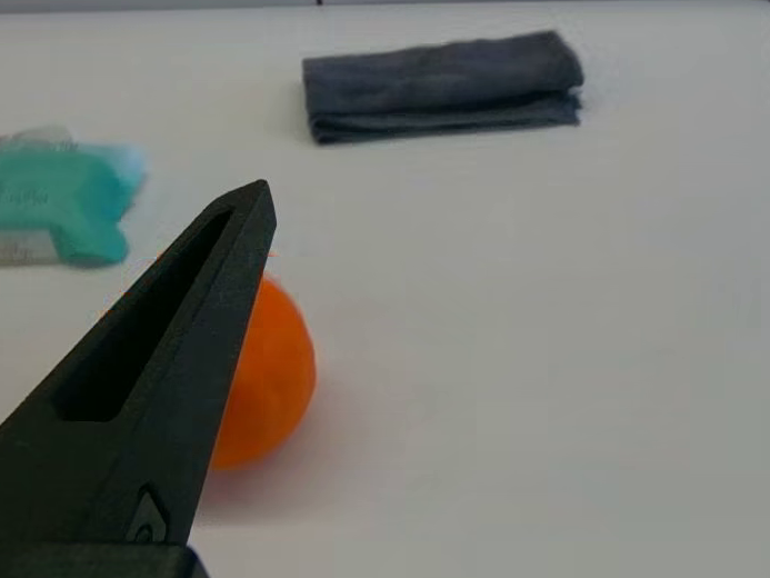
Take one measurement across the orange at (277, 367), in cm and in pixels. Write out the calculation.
Actual size ≈ 5.6 cm
Endpoints: (252, 460), (295, 304)
Apparent size = sqrt((295 - 252)^2 + (460 - 304)^2) = 162 px
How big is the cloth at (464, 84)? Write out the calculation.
Actual size ≈ 17.7 cm
Endpoints: (306, 97), (583, 75)
Apparent size = sqrt((583 - 306)^2 + (97 - 75)^2) = 278 px
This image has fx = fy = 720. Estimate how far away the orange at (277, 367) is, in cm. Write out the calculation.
Depth = focal length * actual size / apparent size = 720 * 5.6 / 162 = 24.9 cm
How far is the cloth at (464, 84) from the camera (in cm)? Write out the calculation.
Depth = focal length * actual size / apparent size = 720 * 17.7 / 278 = 45.8 cm
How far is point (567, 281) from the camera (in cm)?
34.7
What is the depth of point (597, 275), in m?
0.351
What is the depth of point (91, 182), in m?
0.372
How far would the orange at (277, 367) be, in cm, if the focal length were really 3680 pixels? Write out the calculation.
Depth = focal length * actual size / apparent size = 3680 * 5.6 / 162 = 127.2 cm
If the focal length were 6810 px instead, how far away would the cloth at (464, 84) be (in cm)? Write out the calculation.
Depth = focal length * actual size / apparent size = 6810 * 17.7 / 278 = 433.6 cm
